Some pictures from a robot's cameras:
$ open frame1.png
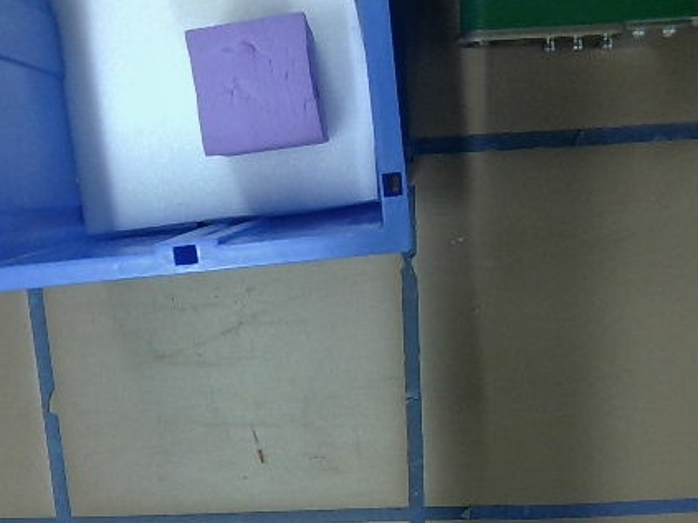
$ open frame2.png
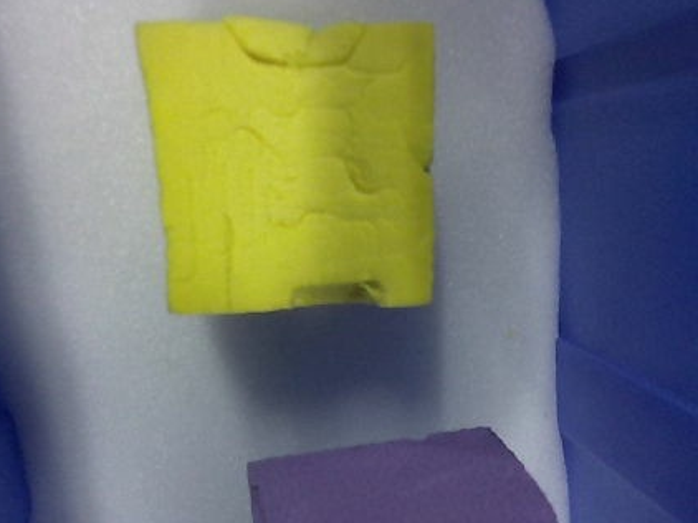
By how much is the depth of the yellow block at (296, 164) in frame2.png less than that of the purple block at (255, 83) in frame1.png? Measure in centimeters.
20.9
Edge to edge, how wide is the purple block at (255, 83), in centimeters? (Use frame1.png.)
5.8
